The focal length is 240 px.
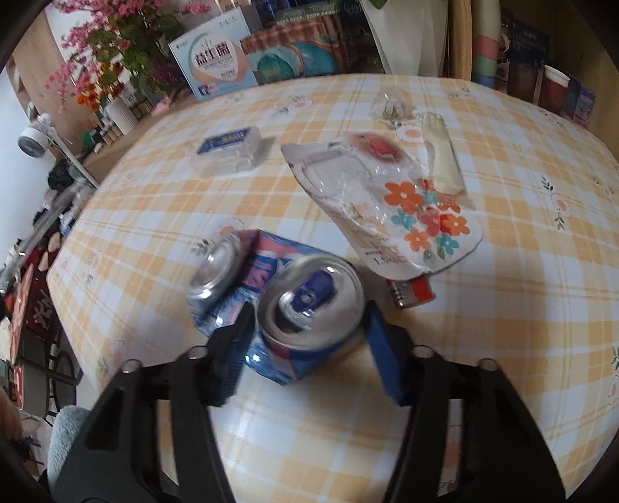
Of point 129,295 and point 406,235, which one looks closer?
point 406,235

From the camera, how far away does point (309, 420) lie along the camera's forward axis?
10.6 centimetres

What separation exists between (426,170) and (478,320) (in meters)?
0.13

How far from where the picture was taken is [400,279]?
0.378 ft

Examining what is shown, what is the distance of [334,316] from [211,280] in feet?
0.26

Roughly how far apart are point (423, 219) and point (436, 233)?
0.045ft

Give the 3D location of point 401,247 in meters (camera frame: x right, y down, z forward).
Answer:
(0.055, 0.000, 0.138)

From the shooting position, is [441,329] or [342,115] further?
[342,115]

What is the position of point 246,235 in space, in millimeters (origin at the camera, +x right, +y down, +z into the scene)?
(-44, -8, 162)

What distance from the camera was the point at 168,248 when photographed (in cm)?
20.3

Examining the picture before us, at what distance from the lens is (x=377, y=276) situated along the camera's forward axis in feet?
0.47

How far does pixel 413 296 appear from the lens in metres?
0.13

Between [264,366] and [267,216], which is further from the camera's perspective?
[267,216]

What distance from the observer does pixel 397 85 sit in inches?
11.48

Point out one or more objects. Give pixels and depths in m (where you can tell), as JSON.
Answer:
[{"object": "small blue-labelled box", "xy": [228, 149], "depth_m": 0.224}, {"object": "red lighter", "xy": [412, 292], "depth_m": 0.128}, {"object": "flowered clear package", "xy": [387, 201]}, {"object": "can", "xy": [310, 301], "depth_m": 0.107}]

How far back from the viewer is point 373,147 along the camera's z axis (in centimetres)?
19.7

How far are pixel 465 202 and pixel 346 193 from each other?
9.7cm

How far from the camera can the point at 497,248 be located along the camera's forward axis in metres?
0.13
